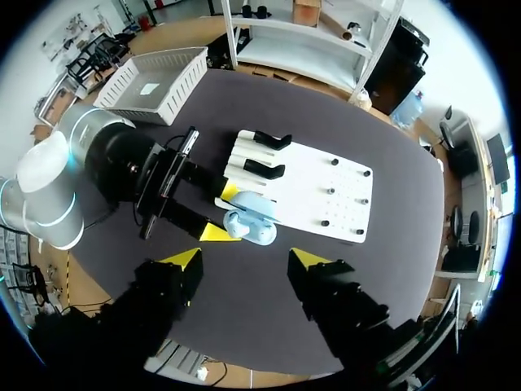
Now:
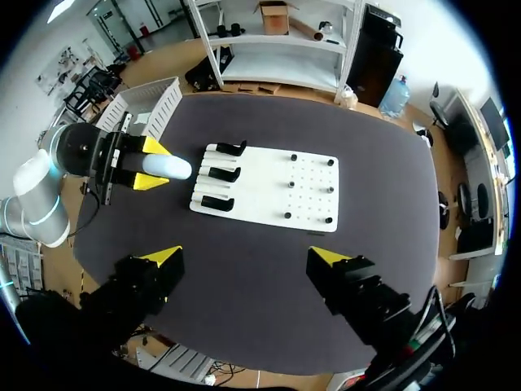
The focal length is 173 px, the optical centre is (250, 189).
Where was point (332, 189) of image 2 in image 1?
[367, 201]
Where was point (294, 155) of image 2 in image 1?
[335, 160]
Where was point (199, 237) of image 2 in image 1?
hidden
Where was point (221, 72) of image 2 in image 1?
[238, 52]
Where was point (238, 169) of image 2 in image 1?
[282, 166]
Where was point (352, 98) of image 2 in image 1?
[366, 102]
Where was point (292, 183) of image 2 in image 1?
[333, 190]
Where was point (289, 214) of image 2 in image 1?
[327, 222]
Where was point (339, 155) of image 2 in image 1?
[372, 167]
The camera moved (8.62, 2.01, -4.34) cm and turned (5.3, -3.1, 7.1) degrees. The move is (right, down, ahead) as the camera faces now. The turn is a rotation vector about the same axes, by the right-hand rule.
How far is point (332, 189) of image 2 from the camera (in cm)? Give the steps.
Same point in image 1: (367, 201)
Lens distortion: too large to triangulate
Depth ≈ 31.1 cm
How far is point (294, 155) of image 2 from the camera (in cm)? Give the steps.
Same point in image 1: (335, 160)
Lens distortion: too large to triangulate
Depth ≈ 34.3 cm
